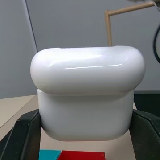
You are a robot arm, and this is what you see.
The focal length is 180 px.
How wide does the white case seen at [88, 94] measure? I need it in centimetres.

Looks like 4.7 centimetres.

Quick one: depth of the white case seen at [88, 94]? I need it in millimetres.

78 millimetres from the camera.

